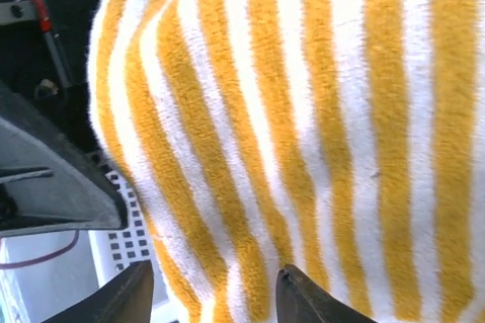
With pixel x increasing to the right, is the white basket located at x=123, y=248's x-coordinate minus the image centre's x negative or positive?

negative

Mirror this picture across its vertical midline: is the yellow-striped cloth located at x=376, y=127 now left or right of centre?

left

